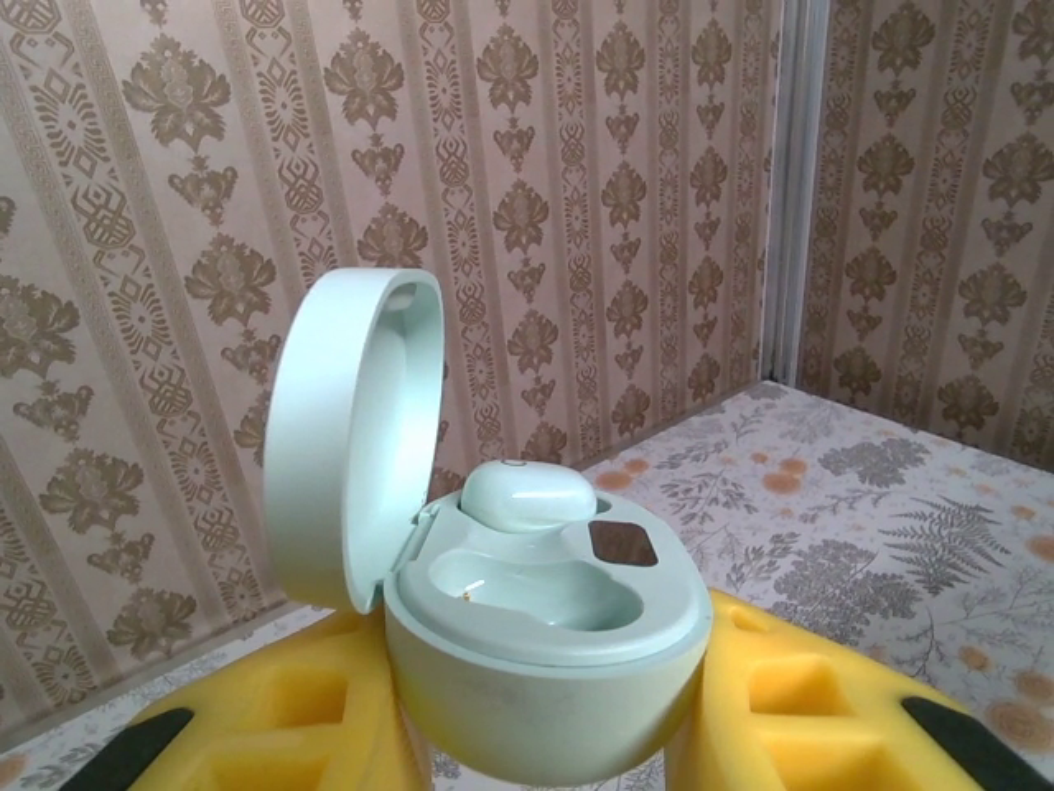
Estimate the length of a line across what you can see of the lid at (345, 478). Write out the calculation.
Physical size ≈ 3.7 cm
Opposite edges: (328, 606), (373, 269)
Size in the image = √((373 − 328)² + (606 − 269)²) = 340 px
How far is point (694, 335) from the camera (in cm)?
86.9
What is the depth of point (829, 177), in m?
0.83
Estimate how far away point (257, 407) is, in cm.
55.3
